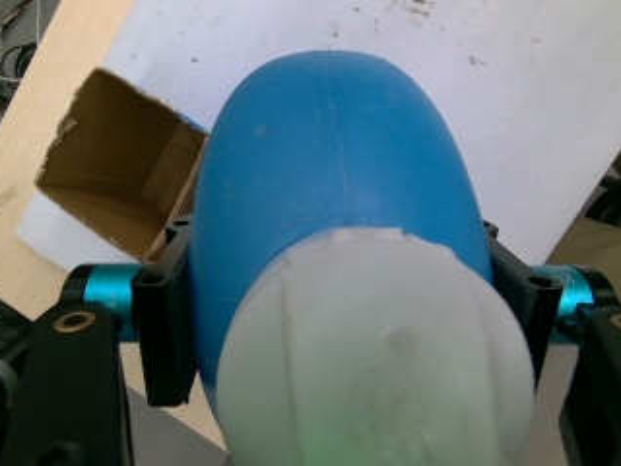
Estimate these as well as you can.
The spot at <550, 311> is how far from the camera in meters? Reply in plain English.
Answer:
Somewhere near 0.082 m.
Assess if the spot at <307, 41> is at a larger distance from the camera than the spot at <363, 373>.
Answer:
Yes.
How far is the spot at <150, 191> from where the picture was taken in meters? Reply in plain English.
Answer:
Somewhere near 0.447 m.
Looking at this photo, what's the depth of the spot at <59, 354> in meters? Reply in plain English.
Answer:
Its depth is about 0.063 m.
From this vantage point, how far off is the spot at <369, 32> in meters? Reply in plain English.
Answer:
About 0.424 m.
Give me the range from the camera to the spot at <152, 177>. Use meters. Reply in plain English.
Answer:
I'd estimate 0.447 m.
